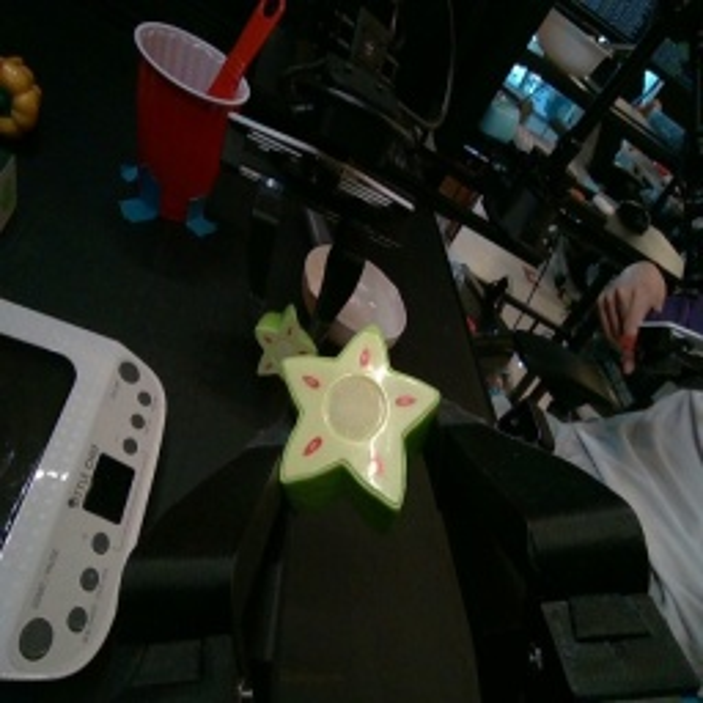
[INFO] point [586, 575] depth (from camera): 0.071 m
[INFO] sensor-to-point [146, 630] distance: 0.069 m
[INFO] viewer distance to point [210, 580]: 0.070 m
